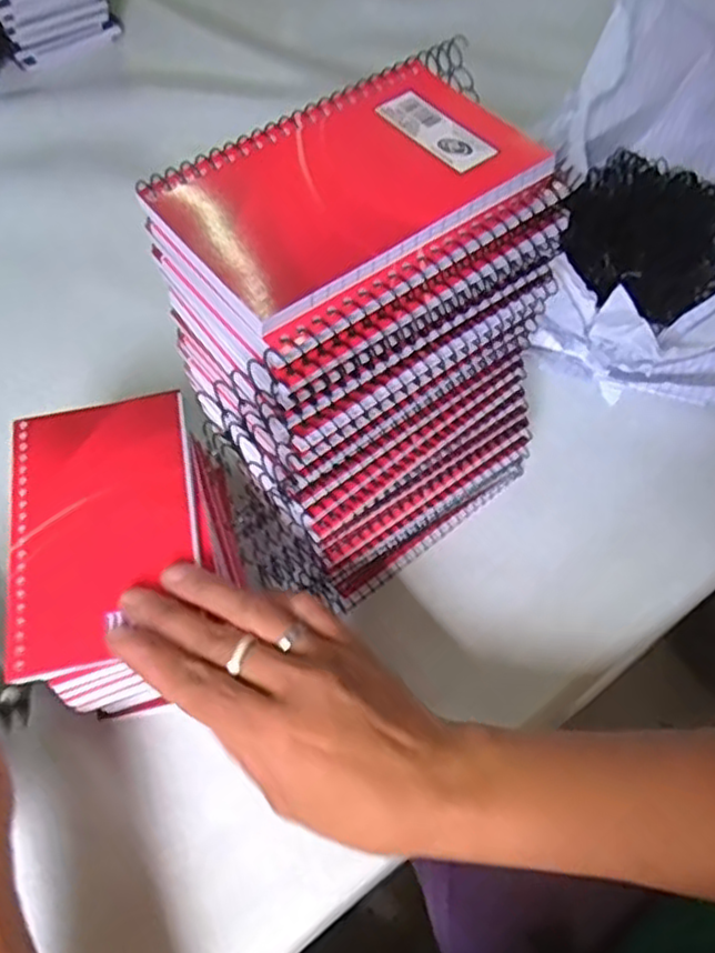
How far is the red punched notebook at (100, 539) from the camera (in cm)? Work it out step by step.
Opposite edges: (100, 405), (100, 664)
Physical size ≈ 11.7 cm
Size in pixels = 664 - 405 = 259 px
Focal length ≈ 760 px
Depth = focal length × physical size / size in pixels = 760 × 11.7 / 259 = 34.3 cm
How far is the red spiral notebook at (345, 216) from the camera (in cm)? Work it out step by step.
Opposite edges: (200, 272), (473, 100)
Physical size ≈ 11.6 cm
Size in pixels = √((473 - 200)² + (272 - 100)²) = 323 px
Depth = focal length × physical size / size in pixels = 760 × 11.6 / 323 = 27.3 cm
